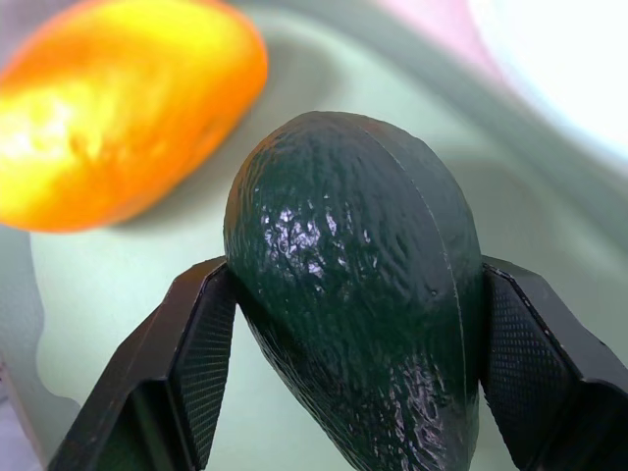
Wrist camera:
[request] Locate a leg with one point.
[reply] I don't see a leg.
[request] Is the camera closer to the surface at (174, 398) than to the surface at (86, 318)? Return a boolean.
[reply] True
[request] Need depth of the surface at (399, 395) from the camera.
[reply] 2.6 in
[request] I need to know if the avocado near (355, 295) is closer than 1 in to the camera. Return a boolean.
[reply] False
